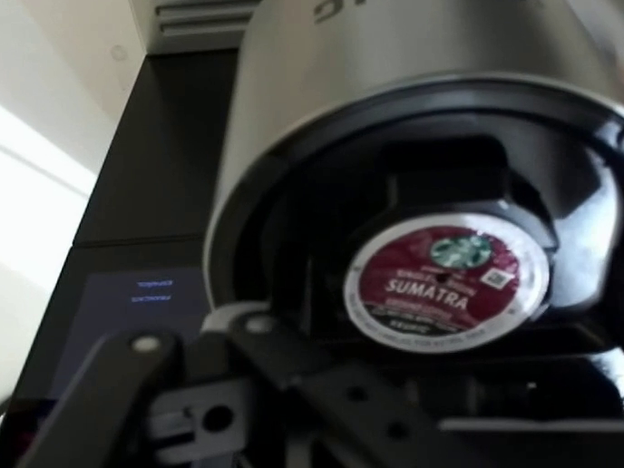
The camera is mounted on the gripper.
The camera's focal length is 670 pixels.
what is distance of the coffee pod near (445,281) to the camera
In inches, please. 6.6 in
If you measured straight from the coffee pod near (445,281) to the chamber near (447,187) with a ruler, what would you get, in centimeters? 3.1 cm
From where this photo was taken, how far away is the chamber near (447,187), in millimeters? 146 mm
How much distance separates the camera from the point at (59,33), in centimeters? 43.4 cm
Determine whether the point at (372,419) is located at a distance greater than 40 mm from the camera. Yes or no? yes
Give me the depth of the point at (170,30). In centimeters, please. 38.9 cm
